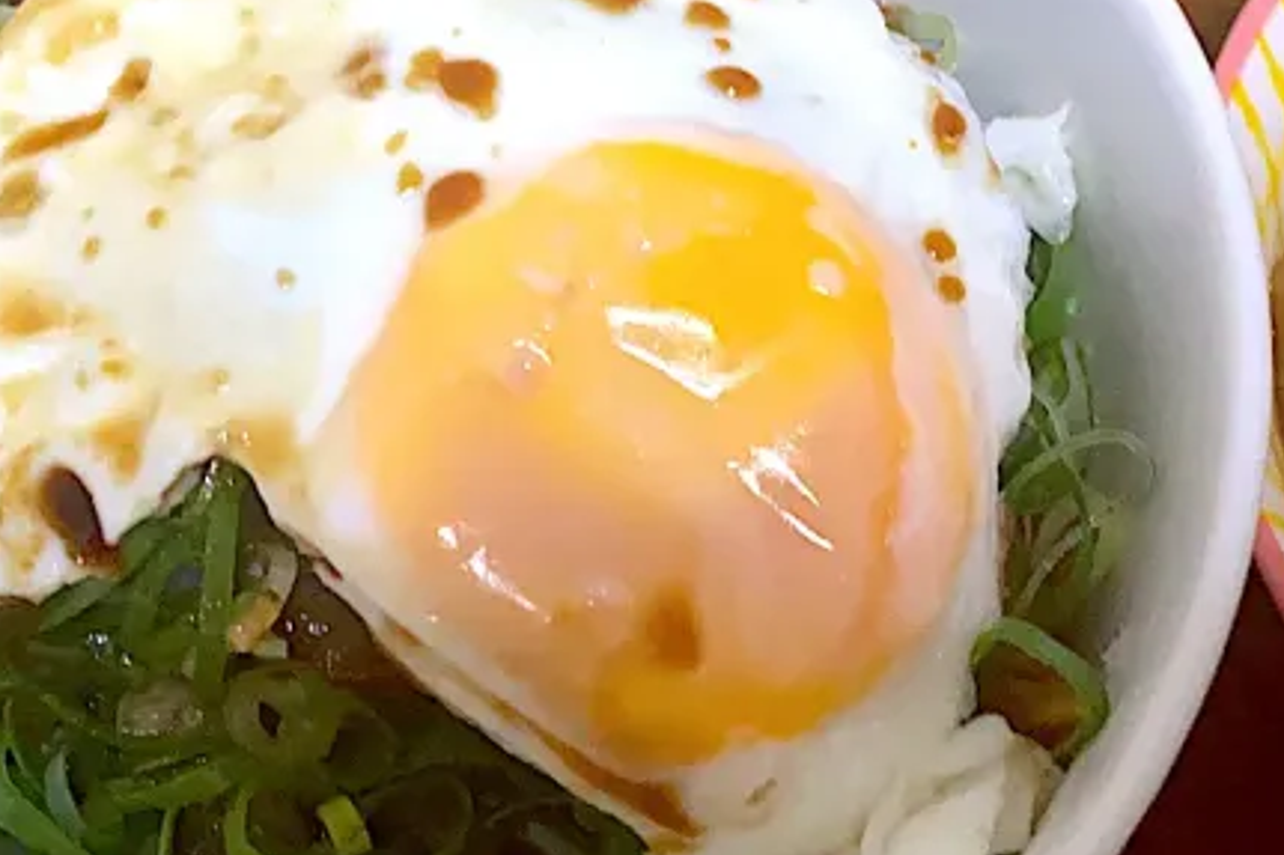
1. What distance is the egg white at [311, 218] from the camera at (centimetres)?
Roughly 25.8 centimetres.
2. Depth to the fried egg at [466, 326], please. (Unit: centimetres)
Roughly 25.6 centimetres.
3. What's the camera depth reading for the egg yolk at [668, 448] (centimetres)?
Roughly 25.3 centimetres.
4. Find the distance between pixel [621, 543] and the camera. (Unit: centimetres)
Roughly 25.2 centimetres.
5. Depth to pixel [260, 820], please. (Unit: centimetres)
Roughly 26.3 centimetres.
